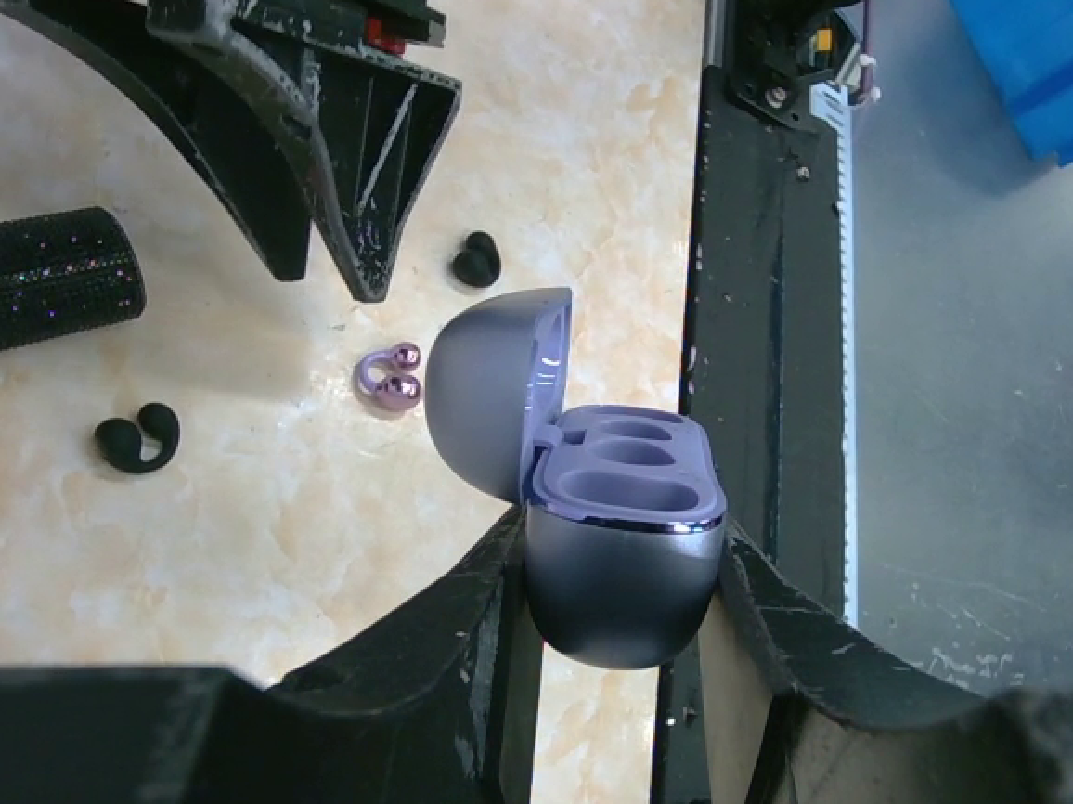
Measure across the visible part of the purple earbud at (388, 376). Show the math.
Actual size ≈ 2.6 cm
Edges: (387, 350), (390, 410)
Apparent size = √((390 − 387)² + (410 − 350)²) = 60 px
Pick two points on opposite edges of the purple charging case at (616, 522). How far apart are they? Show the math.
Actual size ≈ 5.5 cm
Edges: (491, 300), (685, 645)
Apparent size = √((685 − 491)² + (645 − 300)²) = 396 px
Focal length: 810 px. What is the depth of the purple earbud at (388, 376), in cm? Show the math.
Distance from the camera = focal length × actual size ÷ apparent size = 810 × 2.6 ÷ 60 = 35.1 cm
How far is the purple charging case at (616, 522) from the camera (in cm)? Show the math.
Distance from the camera = focal length × actual size ÷ apparent size = 810 × 5.5 ÷ 396 = 11.2 cm
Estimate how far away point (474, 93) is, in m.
0.405
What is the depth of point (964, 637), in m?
0.505
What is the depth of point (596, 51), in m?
0.463
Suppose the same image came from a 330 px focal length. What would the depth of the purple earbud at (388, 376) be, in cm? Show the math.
Distance from the camera = focal length × actual size ÷ apparent size = 330 × 2.6 ÷ 60 = 14.3 cm
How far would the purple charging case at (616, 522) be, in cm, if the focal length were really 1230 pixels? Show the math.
Distance from the camera = focal length × actual size ÷ apparent size = 1230 × 5.5 ÷ 396 = 17.1 cm
